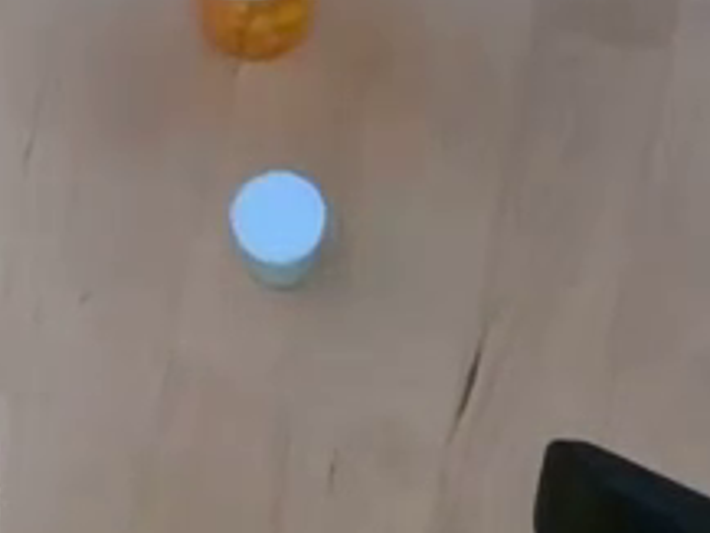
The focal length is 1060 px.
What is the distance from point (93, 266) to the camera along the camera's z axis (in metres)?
0.357

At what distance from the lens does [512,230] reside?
0.367 metres

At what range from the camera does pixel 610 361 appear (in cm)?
36.2

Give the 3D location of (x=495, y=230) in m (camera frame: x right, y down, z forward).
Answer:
(0.045, -0.012, 0.367)

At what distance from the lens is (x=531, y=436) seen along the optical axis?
14.02 inches

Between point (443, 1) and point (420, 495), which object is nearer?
point (420, 495)

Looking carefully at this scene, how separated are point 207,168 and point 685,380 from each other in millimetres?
171

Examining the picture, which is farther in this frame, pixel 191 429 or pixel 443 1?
pixel 443 1

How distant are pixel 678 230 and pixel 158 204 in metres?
0.172

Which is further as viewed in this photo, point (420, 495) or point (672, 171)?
point (672, 171)

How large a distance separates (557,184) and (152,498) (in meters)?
0.171

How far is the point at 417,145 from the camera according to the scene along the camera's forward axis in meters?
0.370

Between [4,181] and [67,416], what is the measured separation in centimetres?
8.6

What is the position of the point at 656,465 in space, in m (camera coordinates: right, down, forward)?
(0.094, 0.064, 0.357)

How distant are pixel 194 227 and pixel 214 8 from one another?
0.241ft

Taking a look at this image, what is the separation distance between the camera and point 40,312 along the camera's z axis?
0.353m

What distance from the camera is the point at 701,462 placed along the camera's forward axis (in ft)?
1.175

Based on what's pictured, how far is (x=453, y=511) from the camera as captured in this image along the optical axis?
0.351m

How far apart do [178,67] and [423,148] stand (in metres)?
0.090

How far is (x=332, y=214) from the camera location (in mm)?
365

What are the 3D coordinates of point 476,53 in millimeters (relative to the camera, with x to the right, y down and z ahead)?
(39, -72, 377)
